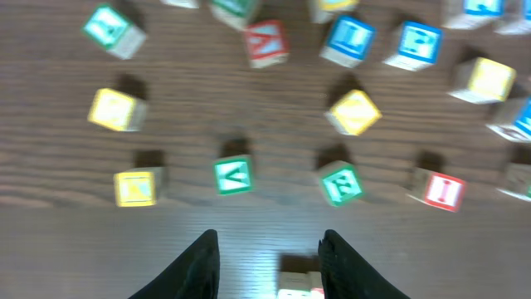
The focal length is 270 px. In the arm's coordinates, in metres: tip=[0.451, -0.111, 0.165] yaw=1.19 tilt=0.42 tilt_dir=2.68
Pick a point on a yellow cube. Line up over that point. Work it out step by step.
Yellow cube: at (354, 113)
Where the gripper would land: (260, 177)
Error right in the picture ≈ 0.081 m
Error up in the picture ≈ 0.061 m
Picture right, in the arm's axes = (cos(yaw), sin(yaw)) = (cos(1.19), sin(1.19)) = (0.372, 0.928)
Picture up, in the arm's axes = (-sin(yaw), cos(yaw)) = (-0.928, 0.372)
Move = error right × picture right + error up × picture up = 0.081 × (0.372, 0.928) + 0.061 × (-0.928, 0.372) = (-0.026, 0.098) m
Target = tip + move = (0.451, -0.111) + (-0.026, 0.098) = (0.425, -0.013) m
Distance to move = √((-0.026)² + 0.098²) = 0.101 m
Lined up to begin with (within 0.02 m)? 0.101 ≥ 0.02, so no
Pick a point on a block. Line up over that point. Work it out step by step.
Block: at (109, 28)
Where the gripper would land: (260, 177)
Error right in the picture ≈ -0.128 m
Error up in the picture ≈ 0.129 m
Picture right, in the arm's axes = (cos(yaw), sin(yaw)) = (cos(1.19), sin(1.19)) = (0.372, 0.928)
Picture up, in the arm's axes = (-sin(yaw), cos(yaw)) = (-0.928, 0.372)
Move = error right × picture right + error up × picture up = -0.128 × (0.372, 0.928) + 0.129 × (-0.928, 0.372) = (-0.167, -0.071) m
Target = tip + move = (0.451, -0.111) + (-0.167, -0.071) = (0.284, -0.182) m
Distance to move = √((-0.167)² + (-0.071)²) = 0.181 m
Lined up to begin with (within 0.02 m)? 0.181 ≥ 0.02, so no
